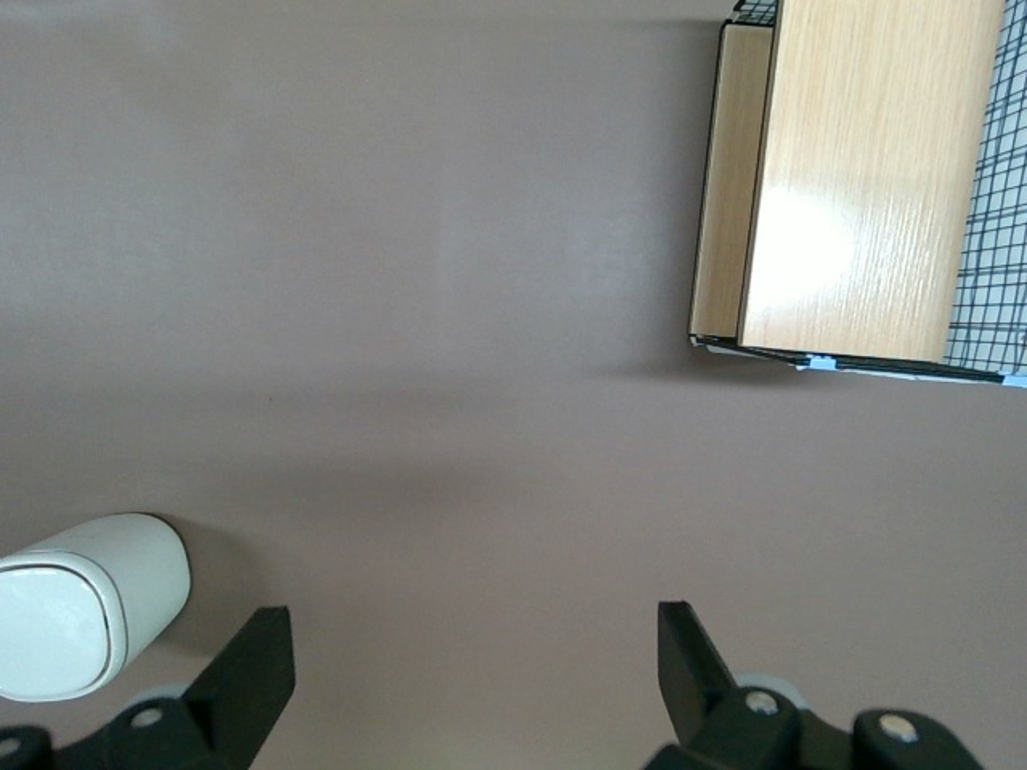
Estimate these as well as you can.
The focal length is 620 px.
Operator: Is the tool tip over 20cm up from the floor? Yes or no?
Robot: Yes
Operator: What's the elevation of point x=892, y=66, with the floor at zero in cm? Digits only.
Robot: 15.2
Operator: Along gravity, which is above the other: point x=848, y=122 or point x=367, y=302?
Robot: point x=848, y=122
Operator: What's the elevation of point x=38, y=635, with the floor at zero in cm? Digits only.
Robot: 13.9
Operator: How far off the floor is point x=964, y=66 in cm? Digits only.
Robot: 15.2
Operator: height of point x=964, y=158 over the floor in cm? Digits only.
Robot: 15.2
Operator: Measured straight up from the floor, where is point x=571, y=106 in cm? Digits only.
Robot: 0.0
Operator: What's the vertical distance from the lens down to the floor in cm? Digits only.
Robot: 62.3
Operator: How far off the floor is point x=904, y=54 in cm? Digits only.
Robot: 15.2
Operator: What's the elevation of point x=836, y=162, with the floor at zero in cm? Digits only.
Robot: 15.4
